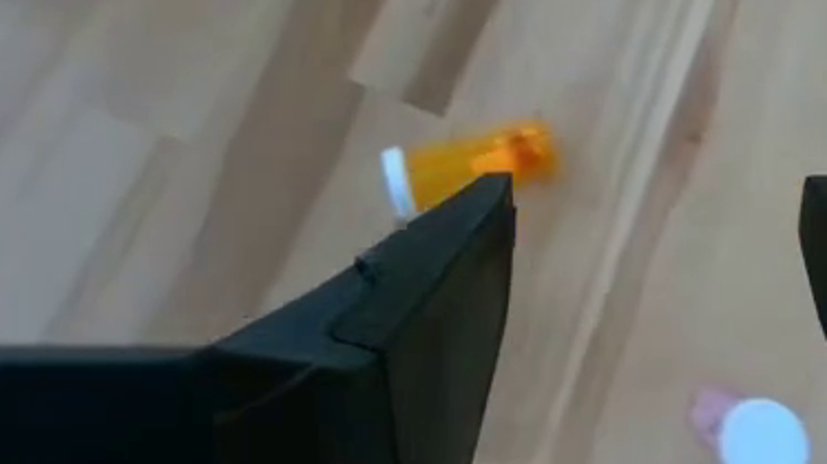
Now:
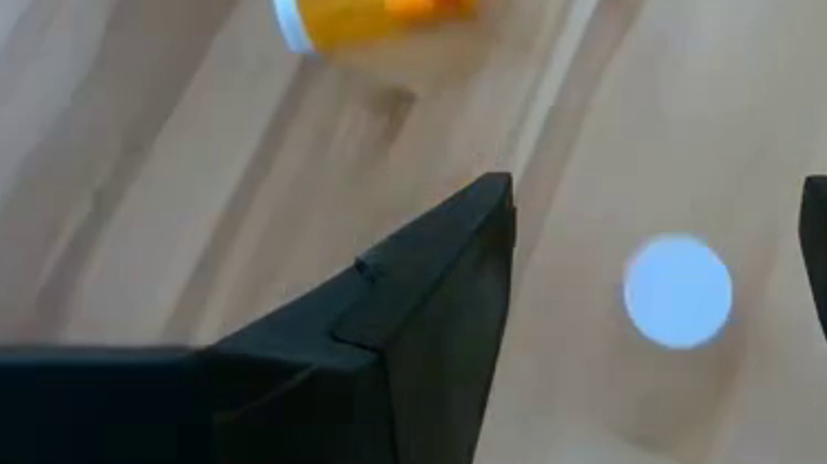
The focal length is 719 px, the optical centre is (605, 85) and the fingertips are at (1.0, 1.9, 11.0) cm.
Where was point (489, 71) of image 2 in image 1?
[564, 228]
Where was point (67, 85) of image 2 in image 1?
[182, 244]
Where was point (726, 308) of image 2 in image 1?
[803, 458]
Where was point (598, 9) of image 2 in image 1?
[656, 167]
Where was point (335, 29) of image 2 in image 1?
[432, 193]
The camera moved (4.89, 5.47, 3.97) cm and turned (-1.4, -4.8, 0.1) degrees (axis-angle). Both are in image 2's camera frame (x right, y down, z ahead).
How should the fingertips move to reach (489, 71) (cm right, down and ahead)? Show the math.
Same point in image 1: (564, 228)
Lens distortion: small
Without the rotation = (564, 228) rotated by (1.4, 4.8, -0.1) degrees = (625, 210)
Shift in y = 210 − 71 = 139 px
Pixels from centre = 210 − 85 = 125 px
Depth = (focal length × move down − pixels from centre × move ahead) / shift = (719 × 5.47 − 125 × 3.97) / 139 = (3932.93 − 496.25) / 139 = 3436.68 / 139 = 24.7 cm
Right of the camera = (x − centre x) × depth / focal length = (489 − 605) × 24.7 / 719 = -4.0 cm
Down from the camera = (y − centre y) × depth / focal length = (71 − 85) × 24.7 / 719 = -0.5 cm
Offset = (right, down, depth) − fingertips = (-4.0, -0.5, 24.7) − (1.0, 1.9, 11.0) = (-5.0, -2.4, 13.7) cm
Between the fingers? no
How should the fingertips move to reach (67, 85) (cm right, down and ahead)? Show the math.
Same point in image 1: (182, 244)
Lens distortion: small
Without the rotation = (182, 244) rotated by (1.4, 4.8, -0.1) degrees = (262, 220)
Shift in x = 262 − 67 = 195 px
Pixels from centre = 262 − 605 = -343 px
Depth = (focal length × move right − pixels from centre × move ahead) / shift = (719 × 4.89 − (-343) × 3.97) / 195 = (3515.91 − (-1361.71)) / 195 = 4877.62 / 195 = 25.0 cm
Right of the camera ≈ -19.0 cm
Down from the camera ≈ 0.0 cm
Offset = (right, down, depth) − fingertips = (-19.0, 0.0, 25.0) − (1.0, 1.9, 11.0) = (-20.0, -1.9, 14.0) cm
Between the fingers? no
